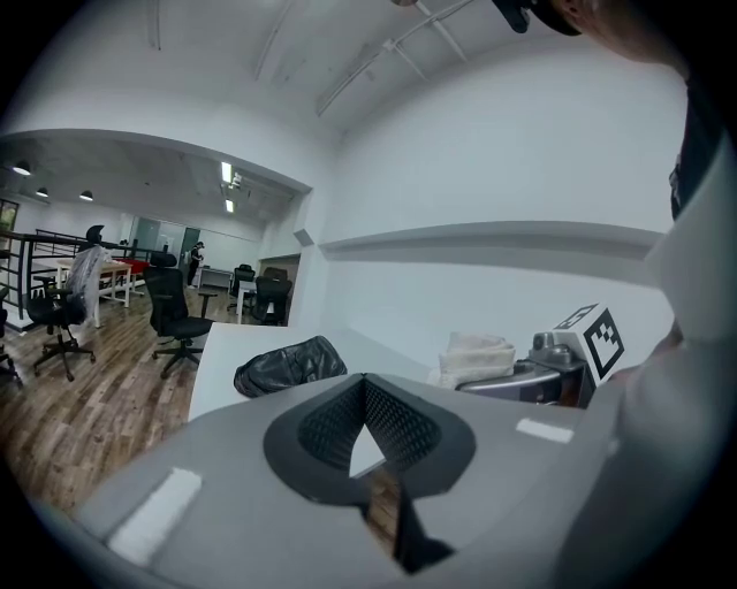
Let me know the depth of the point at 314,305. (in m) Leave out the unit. 1.91
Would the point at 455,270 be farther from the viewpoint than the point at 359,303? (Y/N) N
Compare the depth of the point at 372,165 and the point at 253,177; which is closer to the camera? point at 372,165
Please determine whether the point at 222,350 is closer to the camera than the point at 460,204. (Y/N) Y
